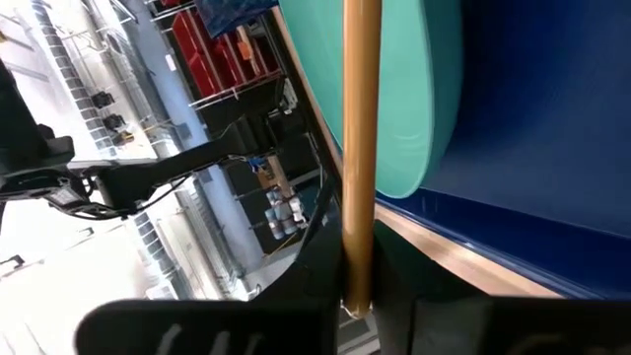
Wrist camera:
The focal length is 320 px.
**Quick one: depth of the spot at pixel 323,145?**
The camera's distance to the spot at pixel 323,145 comes out to 615 millimeters.

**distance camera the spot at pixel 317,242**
Looking through the camera, the spot at pixel 317,242 is about 86 millimeters away.

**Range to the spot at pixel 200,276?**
Looking through the camera, the spot at pixel 200,276 is about 4176 millimeters away.

